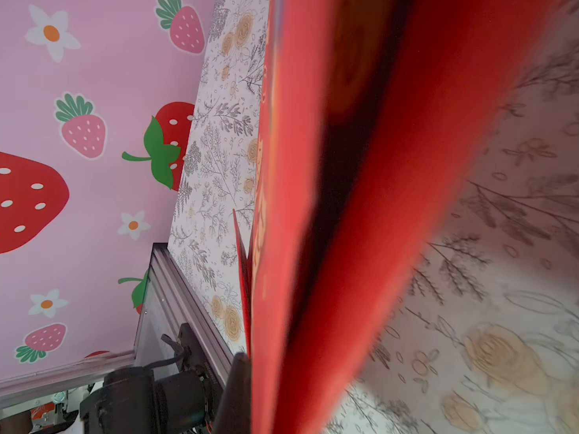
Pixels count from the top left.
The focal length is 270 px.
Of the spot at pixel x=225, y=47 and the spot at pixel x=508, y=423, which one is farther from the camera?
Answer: the spot at pixel x=225, y=47
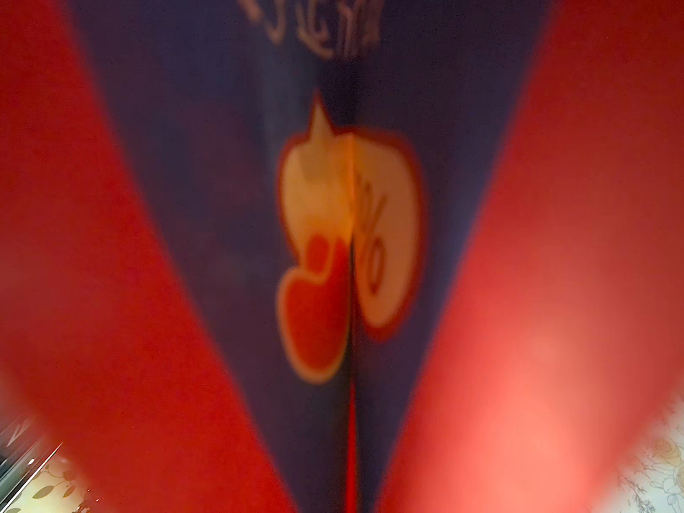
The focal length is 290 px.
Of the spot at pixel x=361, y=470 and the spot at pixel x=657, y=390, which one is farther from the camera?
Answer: the spot at pixel x=361, y=470
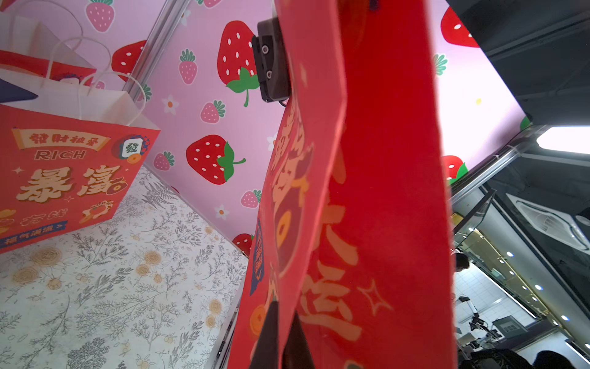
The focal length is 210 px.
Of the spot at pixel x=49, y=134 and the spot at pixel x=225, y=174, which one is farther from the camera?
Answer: the spot at pixel x=225, y=174
